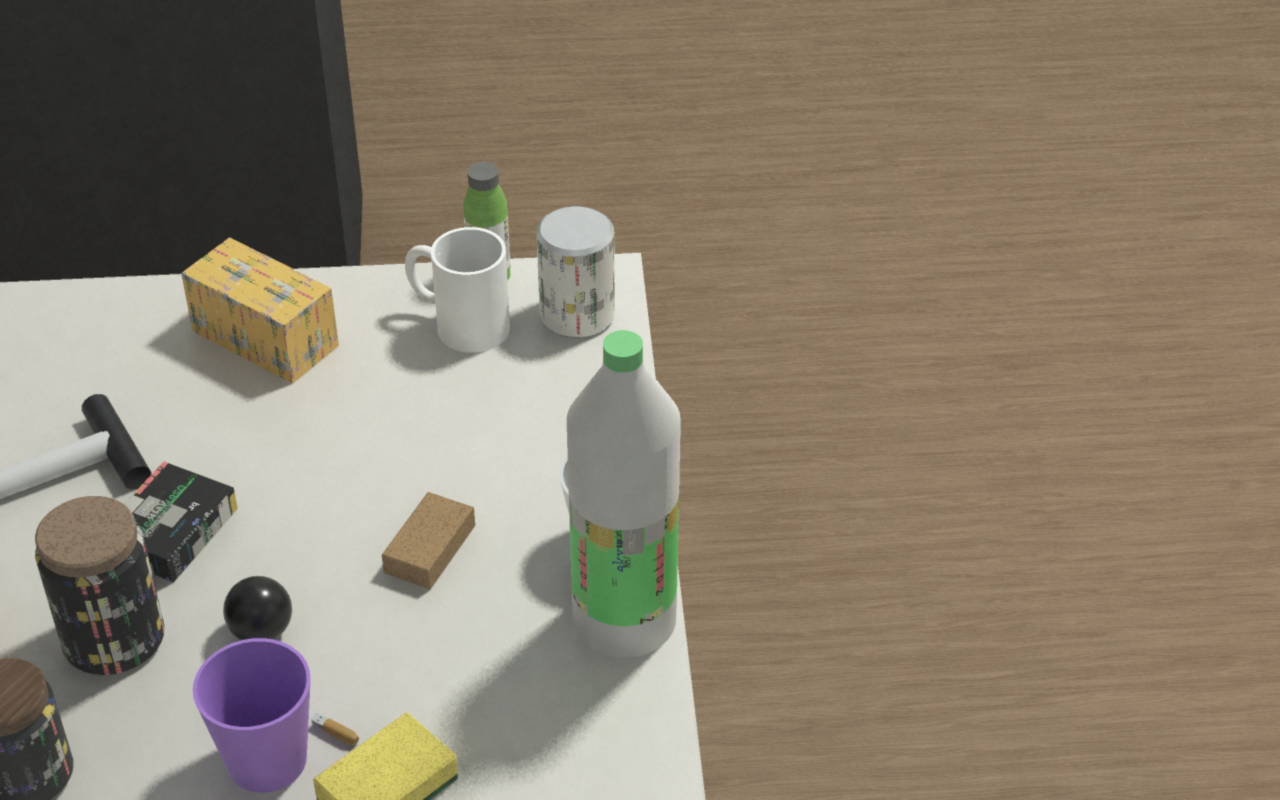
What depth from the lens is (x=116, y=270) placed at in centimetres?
324.3

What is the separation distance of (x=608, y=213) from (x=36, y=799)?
85.81 inches

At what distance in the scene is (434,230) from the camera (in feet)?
11.83

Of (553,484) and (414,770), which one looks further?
(553,484)

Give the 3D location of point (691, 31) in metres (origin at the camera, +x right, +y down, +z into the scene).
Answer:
(0.101, -0.724, 4.062)

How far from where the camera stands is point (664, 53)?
13.143 ft

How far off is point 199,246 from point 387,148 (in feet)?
2.10

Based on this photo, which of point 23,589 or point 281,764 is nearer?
point 281,764

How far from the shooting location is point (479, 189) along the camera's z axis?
6.527 feet

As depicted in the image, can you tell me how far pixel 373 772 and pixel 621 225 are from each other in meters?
2.11

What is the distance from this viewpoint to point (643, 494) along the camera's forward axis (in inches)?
62.60

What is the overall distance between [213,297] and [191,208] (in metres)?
1.26

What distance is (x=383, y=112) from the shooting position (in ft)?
12.67

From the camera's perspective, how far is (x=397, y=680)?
170.2 centimetres

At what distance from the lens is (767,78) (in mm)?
3945

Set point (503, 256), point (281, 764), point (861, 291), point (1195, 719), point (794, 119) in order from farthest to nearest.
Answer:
point (794, 119)
point (861, 291)
point (1195, 719)
point (503, 256)
point (281, 764)

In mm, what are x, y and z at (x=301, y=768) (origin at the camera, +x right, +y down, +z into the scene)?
(-267, 290, 1628)
